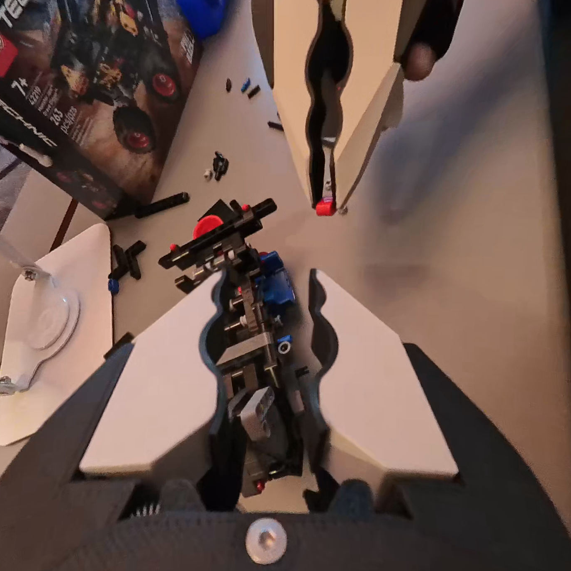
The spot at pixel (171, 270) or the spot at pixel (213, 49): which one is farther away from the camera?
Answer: The spot at pixel (213, 49)
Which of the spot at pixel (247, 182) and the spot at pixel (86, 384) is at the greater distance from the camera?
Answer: The spot at pixel (247, 182)
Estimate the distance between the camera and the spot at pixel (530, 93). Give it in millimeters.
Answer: Roughly 256 mm
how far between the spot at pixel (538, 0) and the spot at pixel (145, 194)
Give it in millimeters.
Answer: Roughly 381 mm
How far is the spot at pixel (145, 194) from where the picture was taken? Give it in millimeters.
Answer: Roughly 375 mm
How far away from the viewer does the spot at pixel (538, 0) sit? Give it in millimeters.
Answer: Roughly 286 mm
